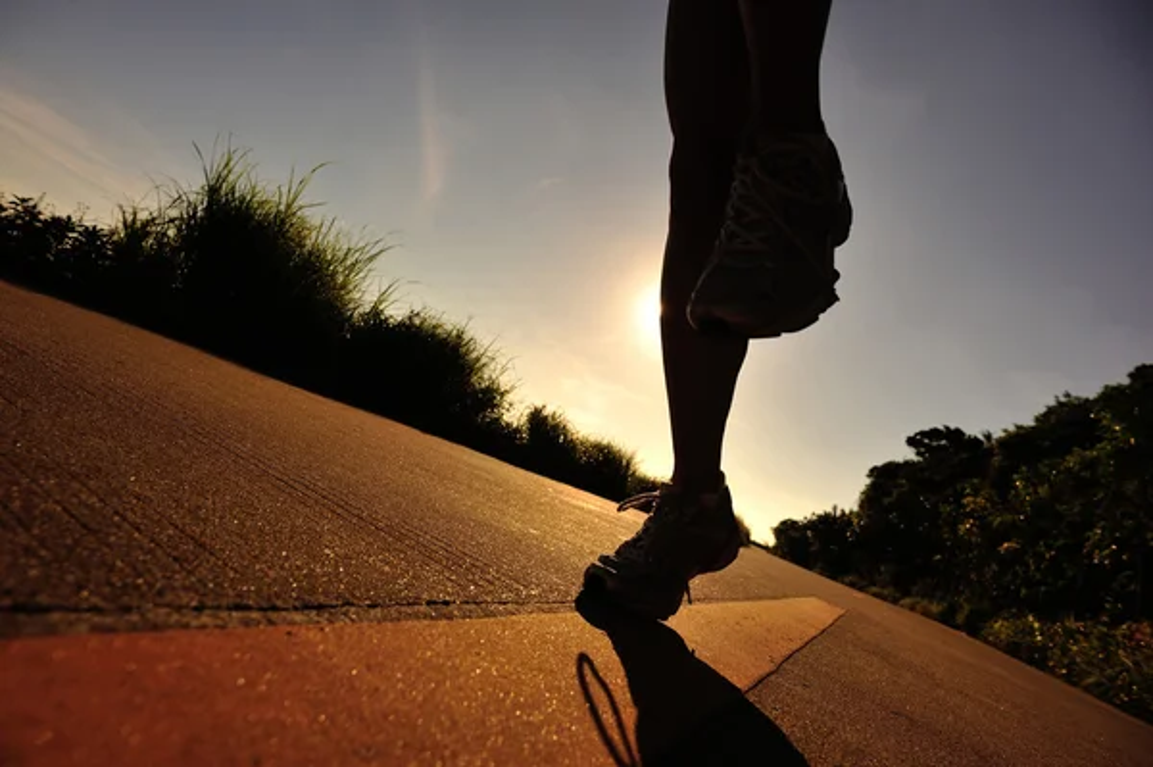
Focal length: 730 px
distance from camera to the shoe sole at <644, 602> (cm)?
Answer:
90.2
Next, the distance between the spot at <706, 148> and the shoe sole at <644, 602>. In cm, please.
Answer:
60.1
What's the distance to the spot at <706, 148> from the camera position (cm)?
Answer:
98.8
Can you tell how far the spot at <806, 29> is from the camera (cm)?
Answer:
77.1
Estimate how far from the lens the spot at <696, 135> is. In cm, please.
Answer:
98.8
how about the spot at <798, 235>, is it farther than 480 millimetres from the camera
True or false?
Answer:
true
